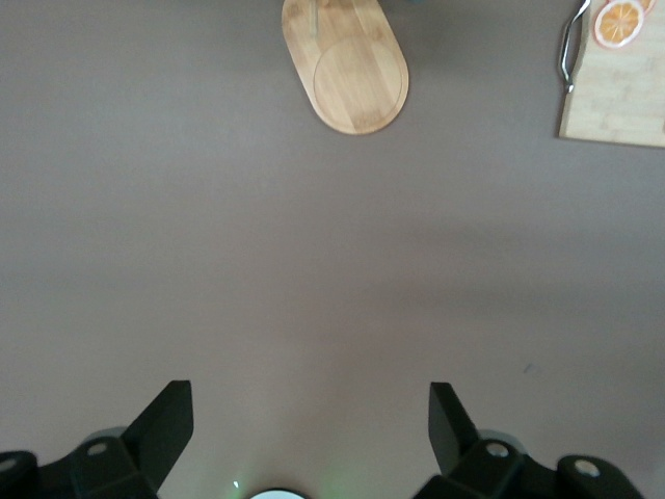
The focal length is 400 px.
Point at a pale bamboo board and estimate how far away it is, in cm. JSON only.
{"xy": [345, 51], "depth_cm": 53.8}
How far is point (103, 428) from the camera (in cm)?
66.8
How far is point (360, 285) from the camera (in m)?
0.611
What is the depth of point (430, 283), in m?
0.609
